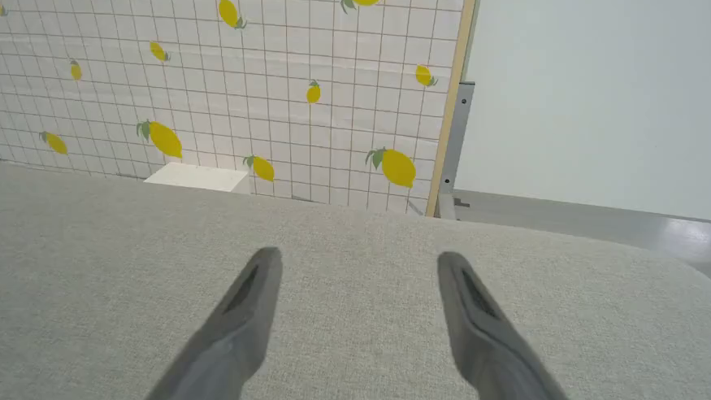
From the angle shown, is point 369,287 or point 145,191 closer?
point 369,287

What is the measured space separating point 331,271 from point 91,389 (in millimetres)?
191

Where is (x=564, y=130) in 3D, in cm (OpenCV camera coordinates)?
(53.7, -17.9, 105.6)

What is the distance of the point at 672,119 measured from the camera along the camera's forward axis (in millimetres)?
1002

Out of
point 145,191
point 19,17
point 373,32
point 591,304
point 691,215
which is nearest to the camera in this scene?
point 591,304

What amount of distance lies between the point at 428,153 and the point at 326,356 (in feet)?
2.378

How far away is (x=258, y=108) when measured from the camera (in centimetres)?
94.8

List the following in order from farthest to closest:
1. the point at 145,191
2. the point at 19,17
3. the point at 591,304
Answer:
the point at 19,17, the point at 145,191, the point at 591,304

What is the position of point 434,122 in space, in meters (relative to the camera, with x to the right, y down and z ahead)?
(0.171, -0.170, 0.897)

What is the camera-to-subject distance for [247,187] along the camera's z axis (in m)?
1.033

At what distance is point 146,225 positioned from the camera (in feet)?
1.304

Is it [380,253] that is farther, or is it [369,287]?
[380,253]

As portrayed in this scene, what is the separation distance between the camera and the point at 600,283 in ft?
1.173

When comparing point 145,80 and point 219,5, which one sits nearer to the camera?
point 219,5

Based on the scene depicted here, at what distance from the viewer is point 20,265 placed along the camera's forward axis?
0.326m

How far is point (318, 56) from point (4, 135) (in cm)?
96.3

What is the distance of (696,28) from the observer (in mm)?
904

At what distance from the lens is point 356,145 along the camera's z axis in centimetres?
95.3

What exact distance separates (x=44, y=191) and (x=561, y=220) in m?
1.188

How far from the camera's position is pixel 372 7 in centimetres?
80.9

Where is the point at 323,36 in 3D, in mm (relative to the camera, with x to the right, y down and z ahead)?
(-68, -340, 849)

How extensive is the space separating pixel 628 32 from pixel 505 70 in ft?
0.889

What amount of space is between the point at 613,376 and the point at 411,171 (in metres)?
0.721
